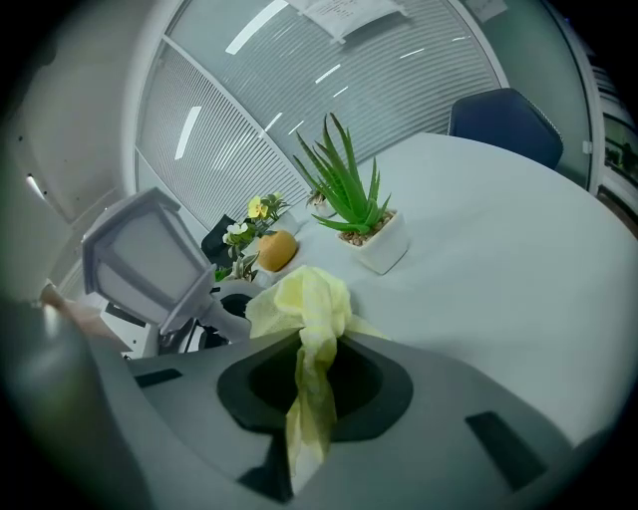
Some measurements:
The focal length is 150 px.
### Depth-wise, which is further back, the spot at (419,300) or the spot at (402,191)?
the spot at (402,191)

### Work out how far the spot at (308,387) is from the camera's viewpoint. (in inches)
3.3 inches

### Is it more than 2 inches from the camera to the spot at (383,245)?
yes

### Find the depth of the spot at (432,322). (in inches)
3.4 inches

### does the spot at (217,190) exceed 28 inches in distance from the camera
yes

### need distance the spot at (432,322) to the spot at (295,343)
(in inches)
3.8 inches

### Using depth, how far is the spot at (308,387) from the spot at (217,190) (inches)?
49.3 inches

